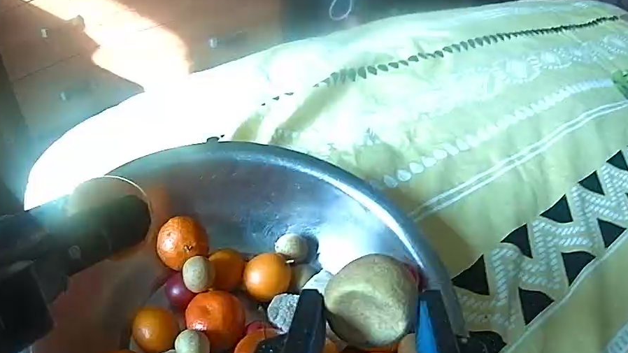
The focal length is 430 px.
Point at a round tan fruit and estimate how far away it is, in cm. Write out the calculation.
Location: (371, 300)
Endpoints: (369, 254), (372, 348)
Size in the image = sqrt((372 - 369)^2 + (348 - 254)^2) = 94 px
Physical size: about 2.6 cm
Depth = focal length * physical size / size in the image = 430 * 2.6 / 94 = 11.9 cm
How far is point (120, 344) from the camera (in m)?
0.255
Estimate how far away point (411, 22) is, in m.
0.685
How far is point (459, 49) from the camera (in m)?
0.633
